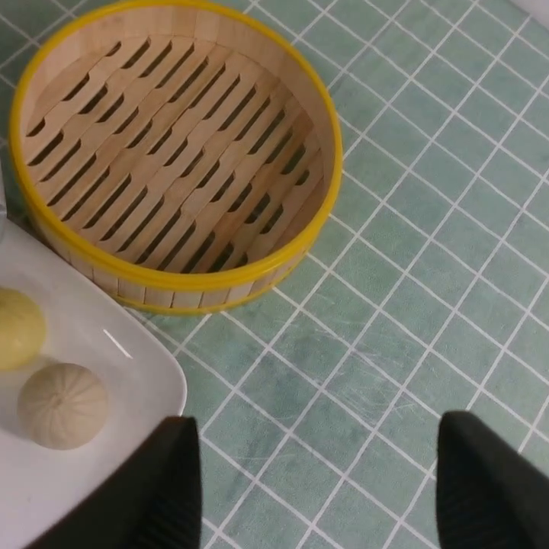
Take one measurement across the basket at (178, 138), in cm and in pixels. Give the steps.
True span ~ 22.3 cm
Edge pixels: (40, 50), (307, 249)
Span in the image = sqrt((307 - 40)**2 + (249 - 50)**2) = 333 px
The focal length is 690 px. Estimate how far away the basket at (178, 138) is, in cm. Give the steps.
Depth = focal length * true span / span in the image = 690 * 22.3 / 333 = 46.2 cm
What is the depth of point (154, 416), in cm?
44.6
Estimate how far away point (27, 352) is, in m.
0.428
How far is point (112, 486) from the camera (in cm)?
9.1
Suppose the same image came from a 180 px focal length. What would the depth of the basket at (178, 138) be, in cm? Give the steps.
Depth = focal length * true span / span in the image = 180 * 22.3 / 333 = 12.1 cm
